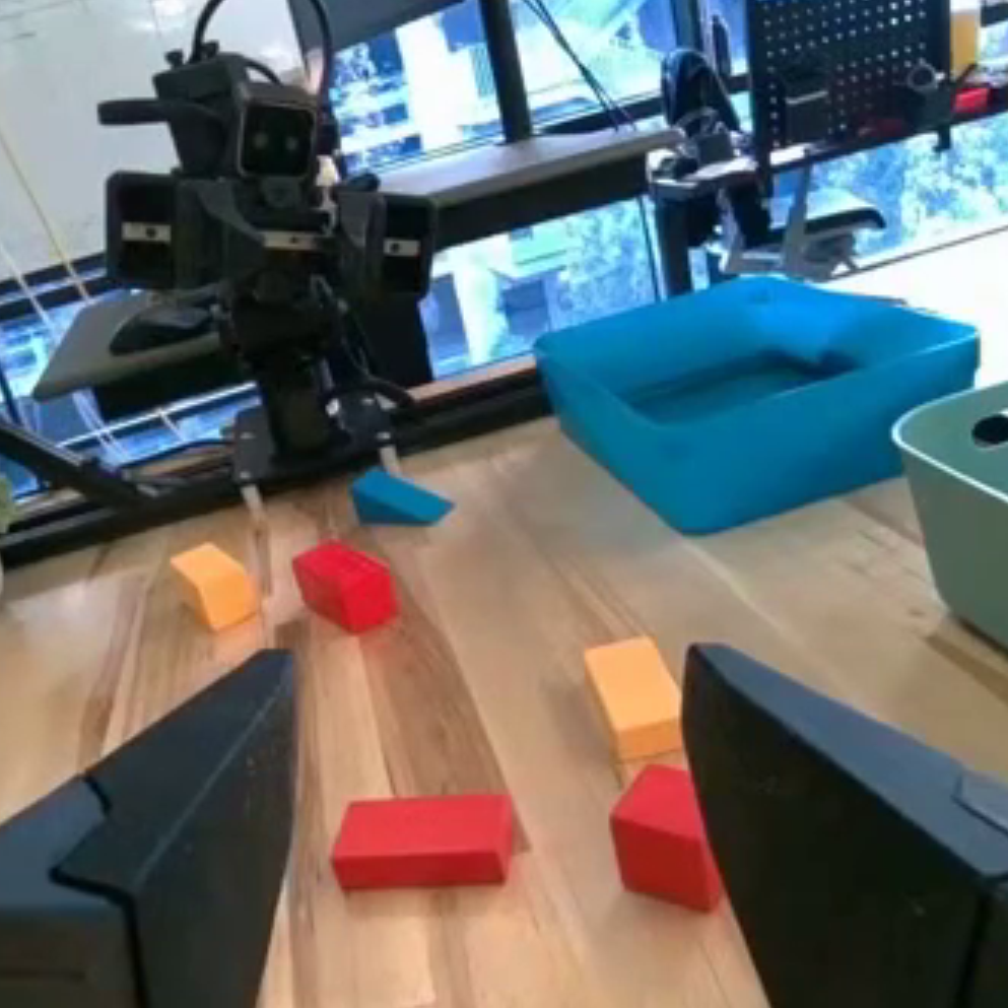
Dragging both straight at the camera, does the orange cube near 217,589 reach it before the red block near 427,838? No
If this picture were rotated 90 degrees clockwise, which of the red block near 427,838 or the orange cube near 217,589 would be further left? The red block
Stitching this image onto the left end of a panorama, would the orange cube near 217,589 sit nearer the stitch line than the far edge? No
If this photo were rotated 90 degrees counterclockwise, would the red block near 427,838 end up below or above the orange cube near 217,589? Above
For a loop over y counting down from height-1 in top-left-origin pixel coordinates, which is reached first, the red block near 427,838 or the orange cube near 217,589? The red block
